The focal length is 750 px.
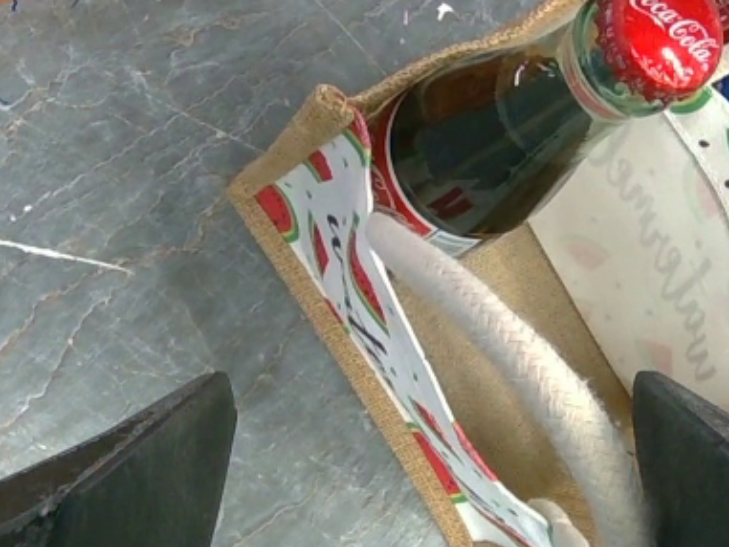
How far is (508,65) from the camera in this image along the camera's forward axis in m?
0.19

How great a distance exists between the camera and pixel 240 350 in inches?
13.91

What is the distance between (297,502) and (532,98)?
0.794ft

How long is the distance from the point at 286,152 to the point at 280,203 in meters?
0.05

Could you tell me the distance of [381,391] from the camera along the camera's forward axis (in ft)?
1.18

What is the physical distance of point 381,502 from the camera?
363 mm

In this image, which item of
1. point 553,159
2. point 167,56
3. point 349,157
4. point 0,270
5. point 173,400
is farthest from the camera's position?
point 167,56

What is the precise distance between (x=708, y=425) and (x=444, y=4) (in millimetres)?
337

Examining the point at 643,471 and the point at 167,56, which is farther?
the point at 167,56

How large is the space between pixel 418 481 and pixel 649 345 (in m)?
0.13

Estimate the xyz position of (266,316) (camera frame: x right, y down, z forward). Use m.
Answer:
(-0.045, 0.020, 0.358)

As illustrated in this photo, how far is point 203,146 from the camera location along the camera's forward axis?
358mm

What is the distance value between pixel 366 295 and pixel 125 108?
0.17 meters

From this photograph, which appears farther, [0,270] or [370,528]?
[370,528]

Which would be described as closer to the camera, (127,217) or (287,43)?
(127,217)

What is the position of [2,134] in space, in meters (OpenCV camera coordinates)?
(-0.154, -0.059, 0.336)

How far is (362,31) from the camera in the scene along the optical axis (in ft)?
1.26

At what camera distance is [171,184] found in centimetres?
35.3

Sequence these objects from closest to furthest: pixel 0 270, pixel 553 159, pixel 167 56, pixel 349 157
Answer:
pixel 553 159 < pixel 349 157 < pixel 0 270 < pixel 167 56

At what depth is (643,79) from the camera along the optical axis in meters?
0.14

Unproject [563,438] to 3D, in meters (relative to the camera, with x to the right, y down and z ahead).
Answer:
(0.032, 0.027, 0.118)

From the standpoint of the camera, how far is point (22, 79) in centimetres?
34.0

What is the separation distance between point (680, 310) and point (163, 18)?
274 mm
